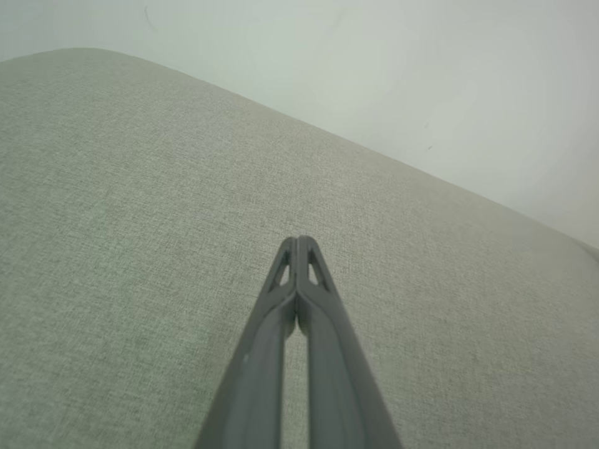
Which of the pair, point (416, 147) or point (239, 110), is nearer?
point (239, 110)

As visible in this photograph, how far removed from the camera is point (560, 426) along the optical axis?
0.639 feet

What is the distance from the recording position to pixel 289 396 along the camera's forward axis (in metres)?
0.15

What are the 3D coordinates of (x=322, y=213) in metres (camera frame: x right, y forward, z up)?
(0.020, 0.261, 0.009)

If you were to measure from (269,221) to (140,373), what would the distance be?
0.430 ft

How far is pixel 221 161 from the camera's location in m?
0.27

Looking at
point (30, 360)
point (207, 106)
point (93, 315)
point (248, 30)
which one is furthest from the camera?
point (248, 30)

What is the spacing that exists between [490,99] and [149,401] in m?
0.69

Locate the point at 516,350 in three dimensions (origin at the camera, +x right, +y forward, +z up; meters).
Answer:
(0.170, 0.228, -0.099)

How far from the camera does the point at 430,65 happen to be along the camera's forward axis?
549 mm

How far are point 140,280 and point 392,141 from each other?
584 mm

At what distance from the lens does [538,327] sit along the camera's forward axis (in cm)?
25.5

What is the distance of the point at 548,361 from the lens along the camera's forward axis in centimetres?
23.1

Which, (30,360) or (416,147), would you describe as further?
(416,147)

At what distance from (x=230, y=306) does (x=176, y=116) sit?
0.22 m

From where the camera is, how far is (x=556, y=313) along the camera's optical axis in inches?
11.02

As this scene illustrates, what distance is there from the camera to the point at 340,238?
247 mm

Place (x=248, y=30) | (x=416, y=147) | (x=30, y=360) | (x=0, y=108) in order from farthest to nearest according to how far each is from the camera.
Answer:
(x=416, y=147)
(x=248, y=30)
(x=0, y=108)
(x=30, y=360)

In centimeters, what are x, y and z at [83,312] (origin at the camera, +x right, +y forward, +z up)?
(-10.9, 14.4, -4.4)

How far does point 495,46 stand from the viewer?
523mm

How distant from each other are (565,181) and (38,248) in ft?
2.89

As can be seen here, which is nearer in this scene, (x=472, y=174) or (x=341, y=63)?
(x=341, y=63)

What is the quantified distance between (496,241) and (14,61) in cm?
56.9
